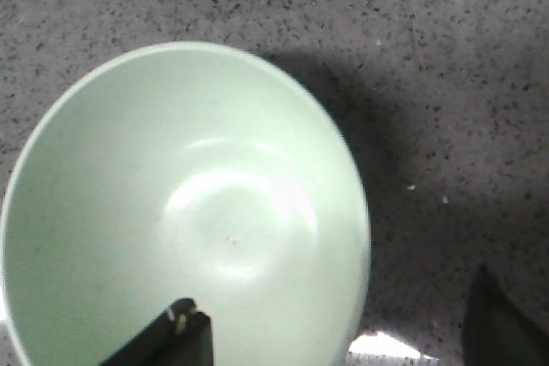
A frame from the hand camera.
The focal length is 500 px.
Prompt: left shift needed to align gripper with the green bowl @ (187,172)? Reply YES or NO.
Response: YES

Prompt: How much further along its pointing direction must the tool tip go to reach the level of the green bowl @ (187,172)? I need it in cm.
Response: 11.4 cm

